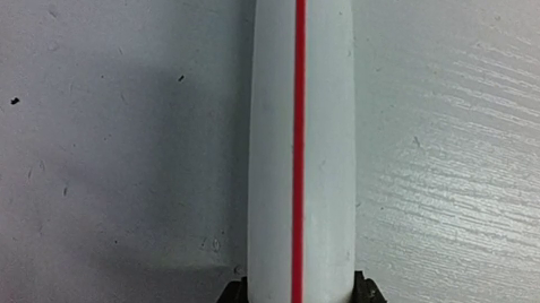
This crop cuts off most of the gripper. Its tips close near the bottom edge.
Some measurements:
> What up/down adjustment of the end effector, in its own frame, centers it on the white pipe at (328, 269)?
9 millimetres up.
> Which direction and how far sideways to align the fingertips with the white pipe?
6 millimetres right, more or less.
